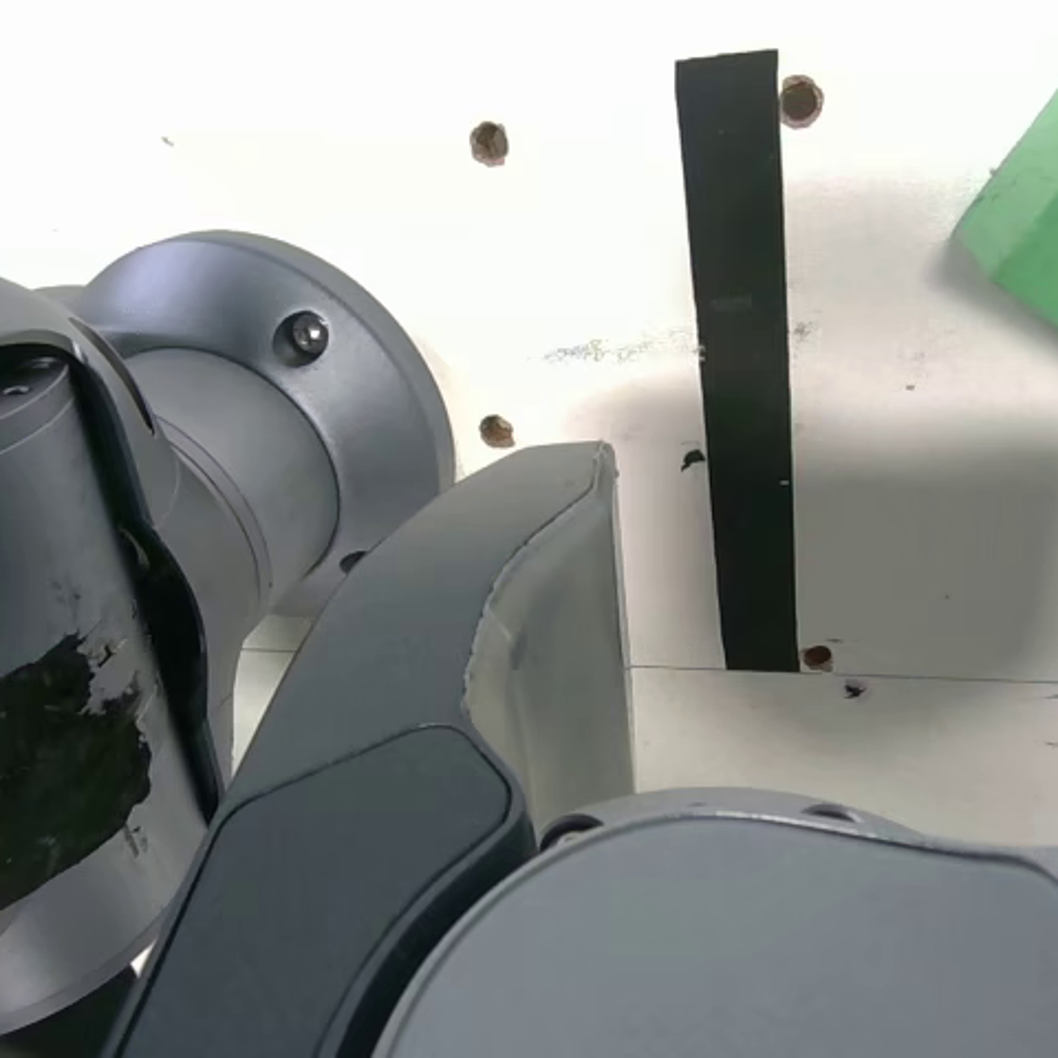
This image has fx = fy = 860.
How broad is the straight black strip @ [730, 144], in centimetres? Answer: about 1.9 centimetres
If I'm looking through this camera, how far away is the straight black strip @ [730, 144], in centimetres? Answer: about 17.3 centimetres
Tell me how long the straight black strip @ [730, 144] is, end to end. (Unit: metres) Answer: about 0.148 metres
